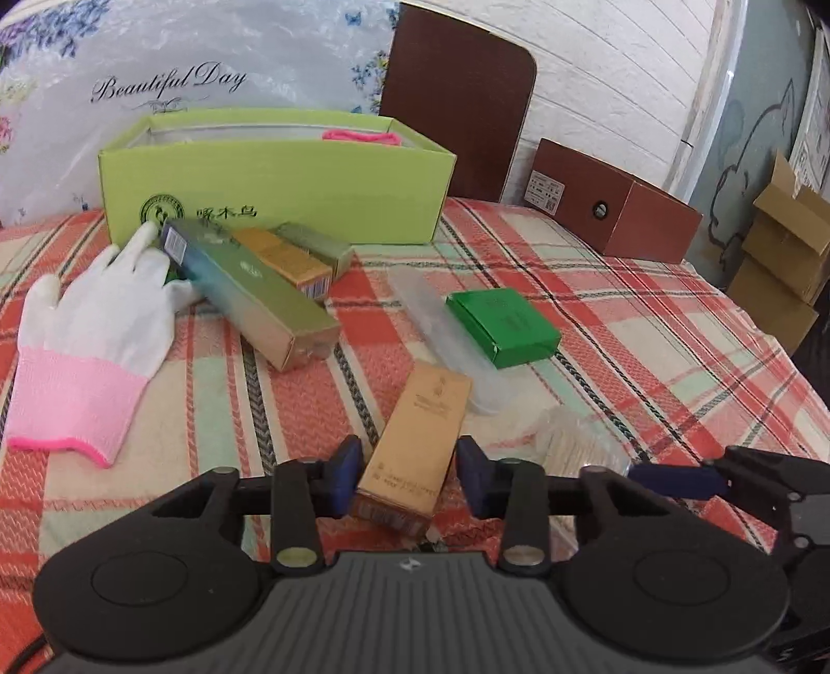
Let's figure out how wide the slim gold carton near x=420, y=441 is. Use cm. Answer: My estimate is 2.8 cm.
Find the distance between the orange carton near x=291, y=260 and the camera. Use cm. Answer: Its depth is about 23.2 cm.
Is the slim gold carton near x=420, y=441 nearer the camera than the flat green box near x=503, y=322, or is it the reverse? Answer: I'd say the slim gold carton.
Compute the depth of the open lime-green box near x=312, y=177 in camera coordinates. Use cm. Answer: Estimated at 25.6 cm.
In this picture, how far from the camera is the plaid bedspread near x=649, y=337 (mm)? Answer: It's roughly 326 mm from the lens.
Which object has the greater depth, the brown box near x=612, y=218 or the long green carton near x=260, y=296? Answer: The brown box is the more distant one.
